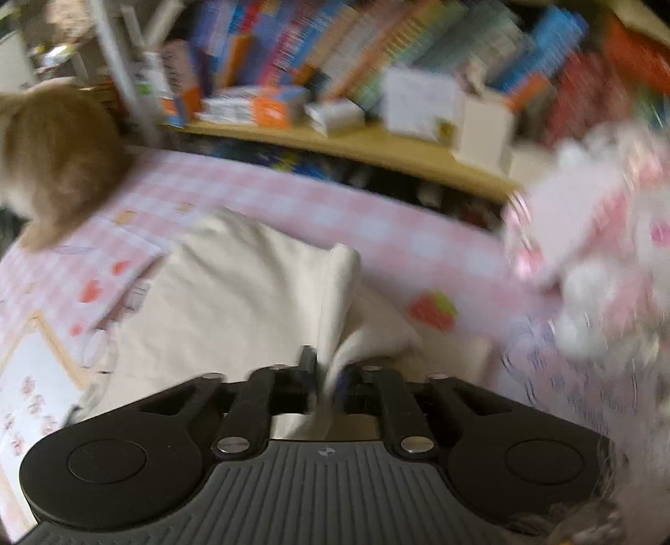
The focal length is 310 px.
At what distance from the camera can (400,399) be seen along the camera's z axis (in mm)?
72

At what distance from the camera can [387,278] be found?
248 millimetres

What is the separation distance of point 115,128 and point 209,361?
494 millimetres

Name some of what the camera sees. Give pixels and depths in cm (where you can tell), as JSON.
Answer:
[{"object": "wooden shelf", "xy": [356, 146], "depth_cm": 30.9}, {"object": "ginger cat", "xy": [55, 159]}, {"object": "pink plush toy", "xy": [594, 243]}, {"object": "pink checked cloth", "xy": [260, 196], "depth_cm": 33.3}]

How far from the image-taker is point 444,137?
284 millimetres

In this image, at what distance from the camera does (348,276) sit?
13.5 cm

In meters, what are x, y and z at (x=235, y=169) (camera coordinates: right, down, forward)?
(-0.114, -0.141, 0.377)

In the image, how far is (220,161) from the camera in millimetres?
399

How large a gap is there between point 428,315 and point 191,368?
17.1cm

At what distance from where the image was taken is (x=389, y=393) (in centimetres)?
7.5

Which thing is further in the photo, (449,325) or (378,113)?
(378,113)

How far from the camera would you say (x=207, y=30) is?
329 millimetres

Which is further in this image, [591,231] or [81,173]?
[81,173]

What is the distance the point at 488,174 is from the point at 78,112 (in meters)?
0.571

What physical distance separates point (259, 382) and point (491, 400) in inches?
2.43

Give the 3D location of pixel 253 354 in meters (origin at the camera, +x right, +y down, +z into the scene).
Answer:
(-0.043, 0.046, 0.185)

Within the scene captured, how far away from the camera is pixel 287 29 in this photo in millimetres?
284

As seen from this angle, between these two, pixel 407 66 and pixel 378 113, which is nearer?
pixel 407 66
